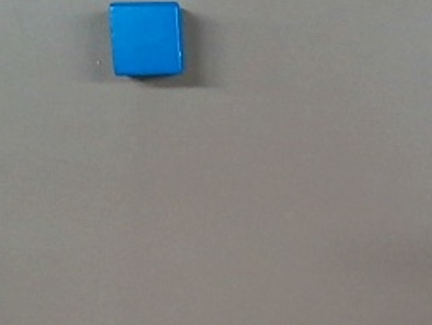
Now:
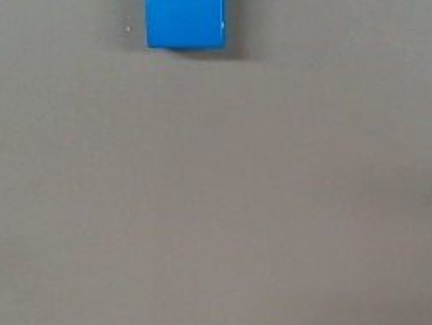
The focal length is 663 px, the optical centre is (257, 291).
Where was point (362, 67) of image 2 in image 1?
[310, 90]
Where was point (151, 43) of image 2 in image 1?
[117, 72]
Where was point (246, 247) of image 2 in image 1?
[213, 258]
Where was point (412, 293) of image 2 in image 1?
[369, 296]
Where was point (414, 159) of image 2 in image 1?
[362, 172]
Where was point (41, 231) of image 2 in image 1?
[22, 250]
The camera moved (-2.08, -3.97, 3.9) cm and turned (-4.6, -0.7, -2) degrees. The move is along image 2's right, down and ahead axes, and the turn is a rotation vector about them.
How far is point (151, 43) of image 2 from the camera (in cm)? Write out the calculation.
Same point in image 1: (117, 72)
Lens distortion: small
Without the rotation = (117, 72) rotated by (4.6, 0.7, 2) degrees = (130, 7)
Shift in y = 7 - 43 = -36 px
Pixels from centre = 7 - 291 = -284 px
Depth = (focal length * move down - pixels from centre * move ahead) / shift = (663 * (-3.97) - (-284) * 3.9) / (-36) = (-2632.11 - (-1107.6)) / (-36) = -1524.51 / (-36) = 42.3 cm
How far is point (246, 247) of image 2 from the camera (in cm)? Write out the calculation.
Same point in image 1: (213, 258)
Lens distortion: small
Without the rotation = (213, 258) rotated by (4.6, 0.7, 2) degrees = (223, 203)
Shift in y = 203 - 247 = -44 px
Pixels from centre = 203 - 291 = -88 px
Depth = (focal length * move down - pixels from centre * move ahead) / shift = (663 * (-3.97) - (-88) * 3.9) / (-44) = (-2632.11 - (-343.2)) / (-44) = -2288.91 / (-44) = 52.0 cm
